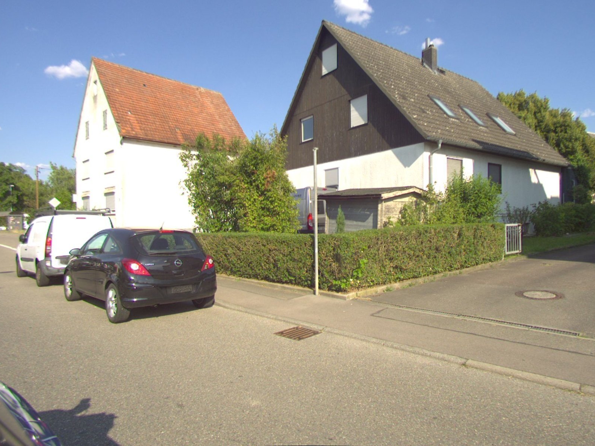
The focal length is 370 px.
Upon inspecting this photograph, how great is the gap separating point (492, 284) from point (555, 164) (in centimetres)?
1595

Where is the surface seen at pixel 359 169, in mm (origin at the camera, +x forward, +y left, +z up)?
(15631, -2645, 2212)

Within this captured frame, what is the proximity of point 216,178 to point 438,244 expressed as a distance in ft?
20.4

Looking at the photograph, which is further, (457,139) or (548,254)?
(457,139)

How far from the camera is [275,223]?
972 centimetres

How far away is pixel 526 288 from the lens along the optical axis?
6.80 m

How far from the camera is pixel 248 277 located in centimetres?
903

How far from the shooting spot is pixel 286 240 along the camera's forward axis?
7970 mm

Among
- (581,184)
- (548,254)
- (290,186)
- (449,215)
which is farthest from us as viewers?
(581,184)

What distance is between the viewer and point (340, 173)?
54.5ft

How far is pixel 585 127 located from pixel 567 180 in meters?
19.0

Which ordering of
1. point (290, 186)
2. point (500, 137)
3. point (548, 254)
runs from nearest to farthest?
1. point (290, 186)
2. point (548, 254)
3. point (500, 137)

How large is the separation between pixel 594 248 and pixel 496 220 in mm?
3926

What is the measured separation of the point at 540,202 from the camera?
727 inches

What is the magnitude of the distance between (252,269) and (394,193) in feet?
14.8

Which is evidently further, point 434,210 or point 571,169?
point 571,169

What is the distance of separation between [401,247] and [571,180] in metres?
18.9

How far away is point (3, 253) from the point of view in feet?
67.5

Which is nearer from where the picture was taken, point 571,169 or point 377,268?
point 377,268

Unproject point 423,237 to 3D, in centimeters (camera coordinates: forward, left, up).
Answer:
(817, -281, -31)

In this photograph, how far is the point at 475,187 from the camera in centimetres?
1204

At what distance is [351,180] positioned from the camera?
16.1m

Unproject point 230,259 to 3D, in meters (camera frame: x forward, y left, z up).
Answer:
(9.63, 1.72, -0.91)
